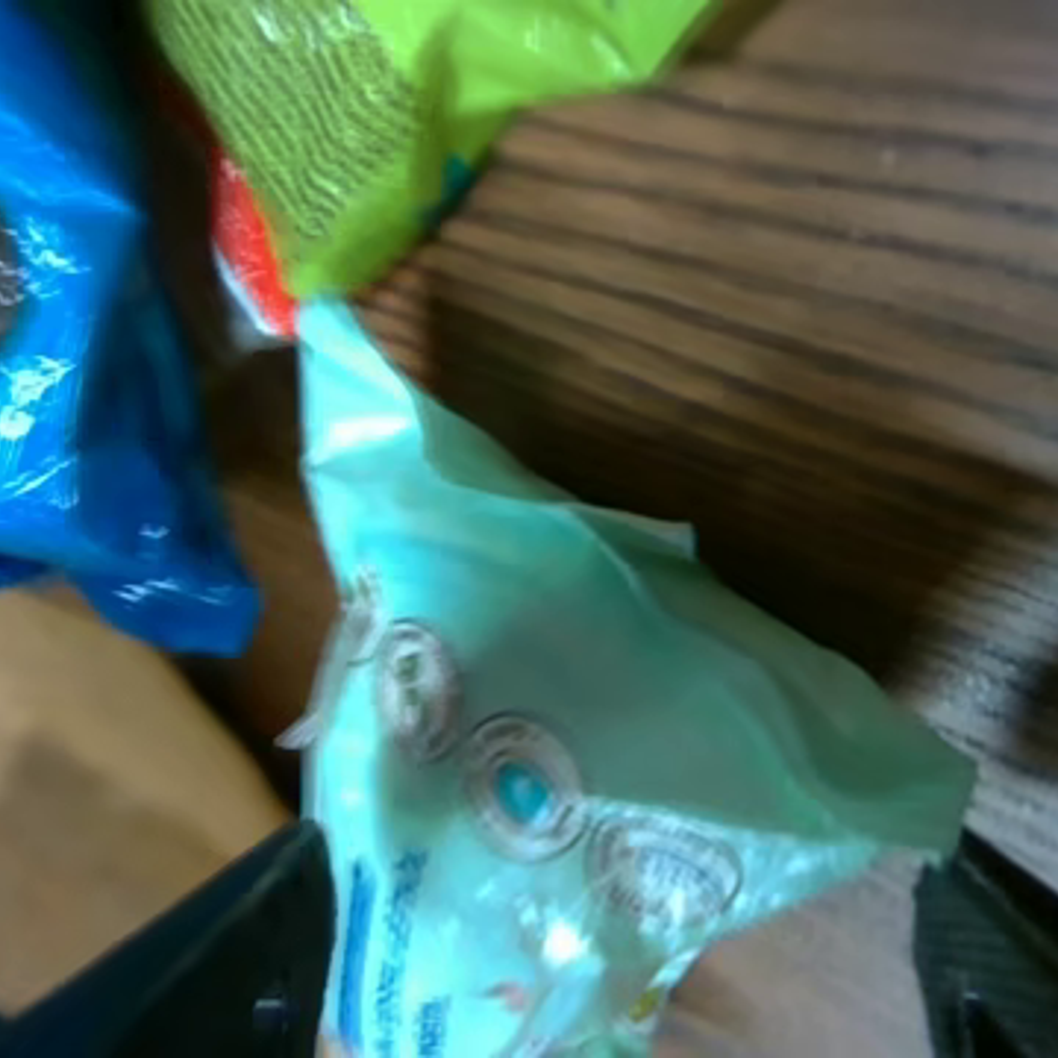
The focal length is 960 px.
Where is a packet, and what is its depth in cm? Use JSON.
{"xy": [612, 768], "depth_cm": 8.6}
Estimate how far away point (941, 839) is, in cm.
8.4
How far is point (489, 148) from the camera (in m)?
0.108
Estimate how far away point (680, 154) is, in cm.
9.6
